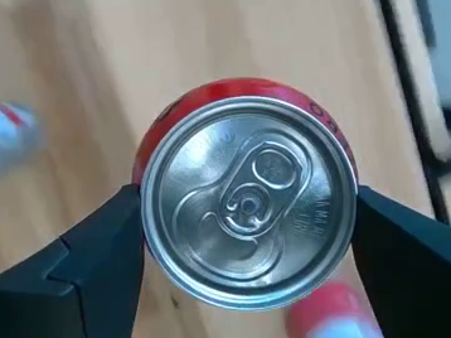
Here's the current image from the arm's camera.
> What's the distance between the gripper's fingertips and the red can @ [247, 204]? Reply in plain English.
About 0.7cm.
